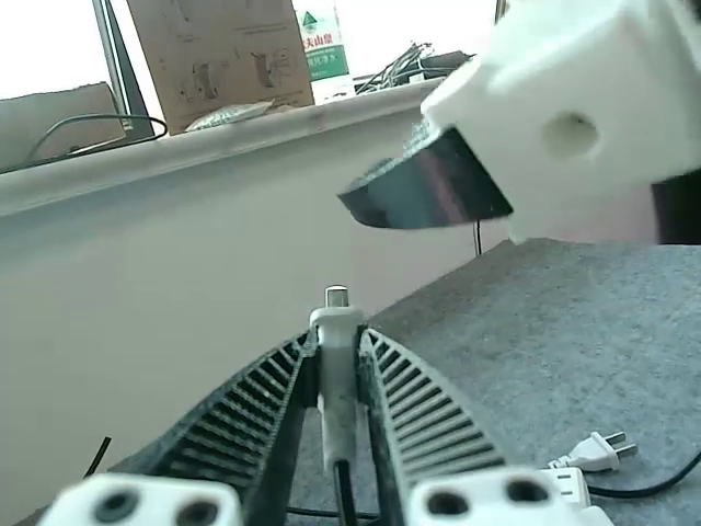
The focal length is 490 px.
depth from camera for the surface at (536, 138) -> Roughly 9.8 centimeters from the viewpoint.
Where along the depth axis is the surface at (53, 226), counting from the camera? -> The camera is 40.3 centimeters from the surface at (53, 226).
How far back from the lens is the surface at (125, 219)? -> 43.7 centimeters, roughly.
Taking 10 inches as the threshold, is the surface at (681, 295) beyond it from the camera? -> yes
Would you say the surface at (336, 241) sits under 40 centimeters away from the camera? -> no
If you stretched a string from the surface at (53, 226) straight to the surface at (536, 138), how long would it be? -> I get 41.2 centimeters.
